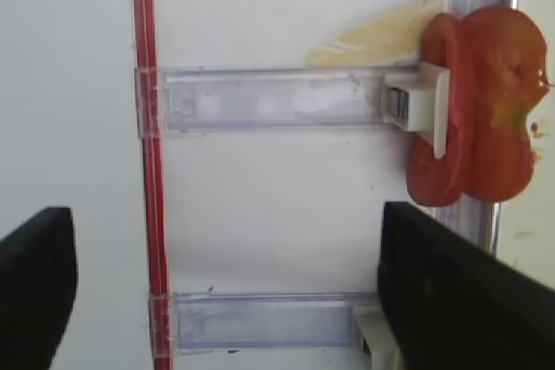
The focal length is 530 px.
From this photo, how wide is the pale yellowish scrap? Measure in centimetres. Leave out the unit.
2.3
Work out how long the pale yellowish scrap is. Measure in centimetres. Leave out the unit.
6.5
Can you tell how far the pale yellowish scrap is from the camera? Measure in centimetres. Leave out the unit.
28.6
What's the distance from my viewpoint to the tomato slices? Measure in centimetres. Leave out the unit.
25.3
